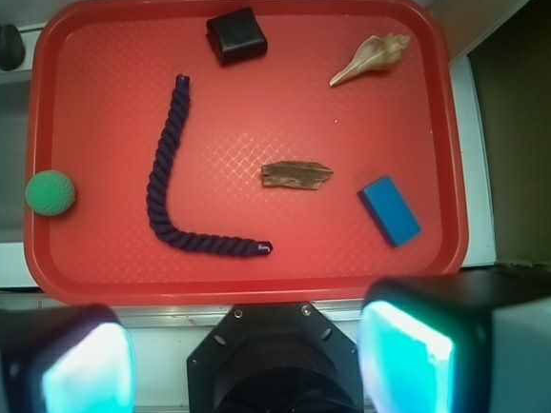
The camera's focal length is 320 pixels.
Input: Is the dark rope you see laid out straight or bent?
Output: The rope is bent into a curve.
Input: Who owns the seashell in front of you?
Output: Can't tell from the photo
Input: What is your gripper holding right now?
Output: Nothing
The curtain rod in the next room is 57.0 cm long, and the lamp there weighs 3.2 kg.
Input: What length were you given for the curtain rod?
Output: The curtain rod is 57.0 cm long.
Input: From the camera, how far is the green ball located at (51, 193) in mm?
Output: It's roughly 238mm from the lens.
